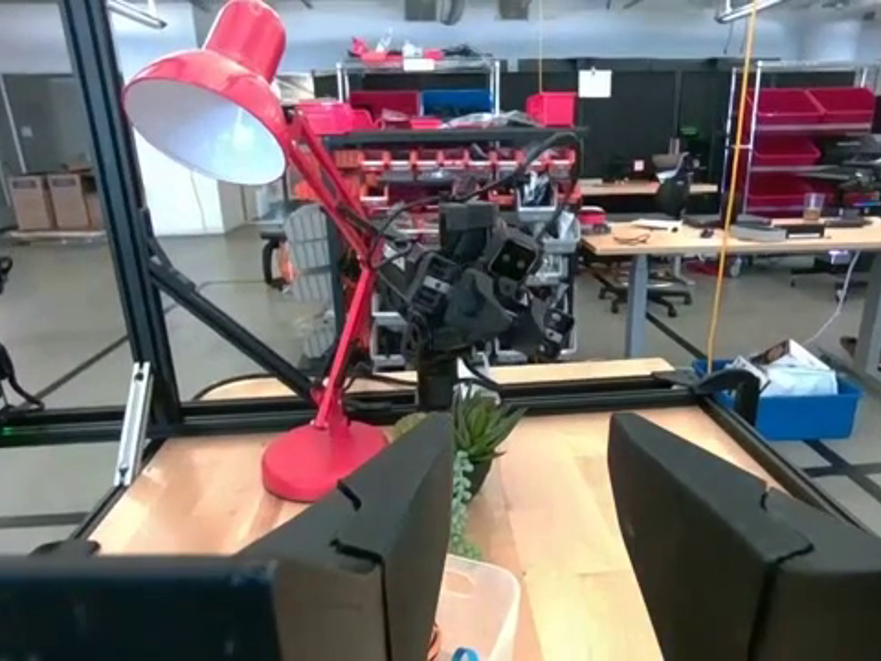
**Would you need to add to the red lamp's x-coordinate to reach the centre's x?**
yes

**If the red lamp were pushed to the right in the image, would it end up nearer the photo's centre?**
yes

